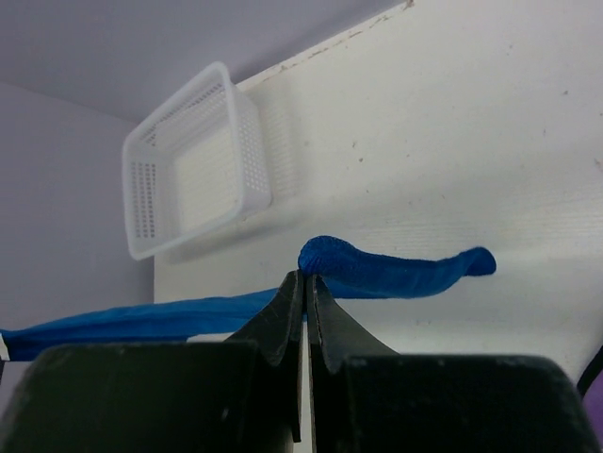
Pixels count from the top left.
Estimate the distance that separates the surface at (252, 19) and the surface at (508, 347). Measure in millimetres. About 556 millimetres
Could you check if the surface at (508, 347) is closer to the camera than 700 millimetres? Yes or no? Yes
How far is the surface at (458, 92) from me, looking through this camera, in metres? About 0.449 metres
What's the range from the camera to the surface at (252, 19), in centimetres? About 54.9 centimetres
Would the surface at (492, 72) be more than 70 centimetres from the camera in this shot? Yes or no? No
